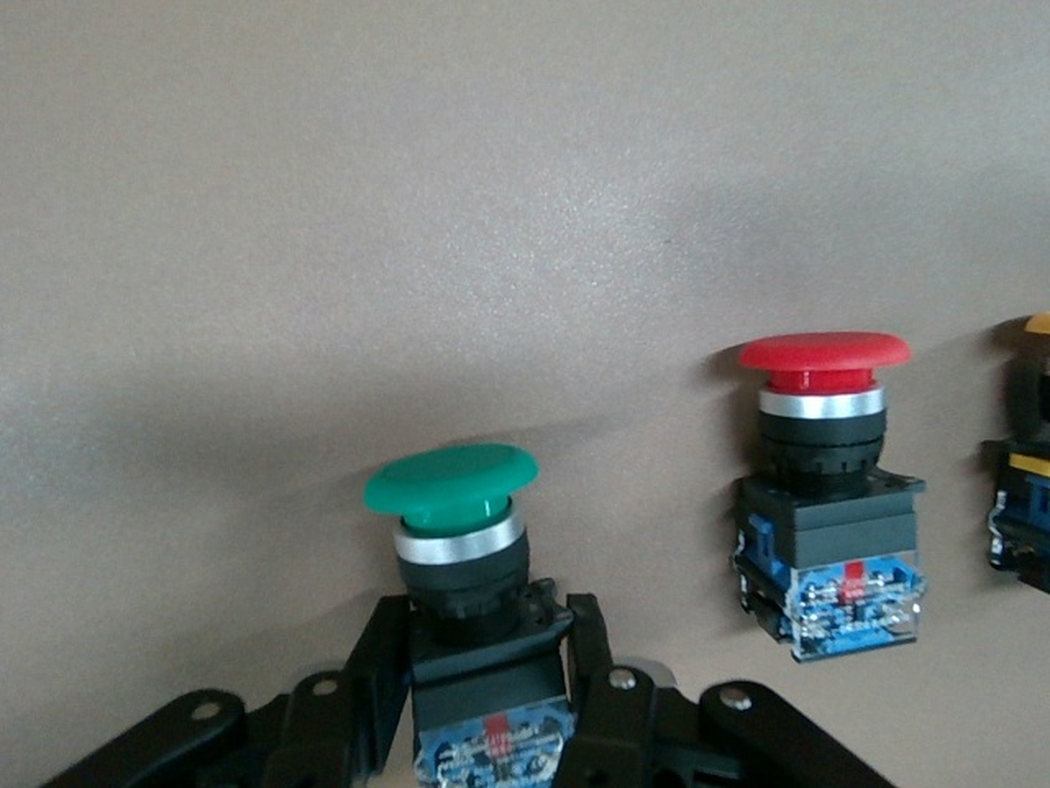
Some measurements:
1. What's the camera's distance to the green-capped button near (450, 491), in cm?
12.8 cm
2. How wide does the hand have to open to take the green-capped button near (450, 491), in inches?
1.4 in
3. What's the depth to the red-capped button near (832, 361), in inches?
5.6 in
